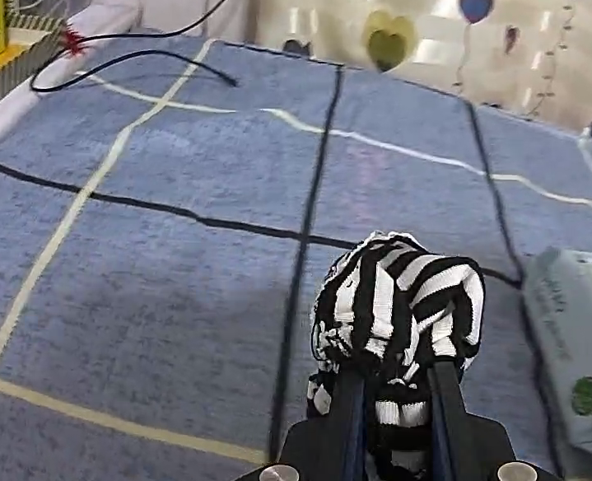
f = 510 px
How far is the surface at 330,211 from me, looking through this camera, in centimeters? 38
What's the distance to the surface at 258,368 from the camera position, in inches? 11
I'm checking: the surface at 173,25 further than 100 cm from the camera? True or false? False.
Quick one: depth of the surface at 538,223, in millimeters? 420
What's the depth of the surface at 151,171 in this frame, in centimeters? 37
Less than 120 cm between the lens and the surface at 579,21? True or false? True.
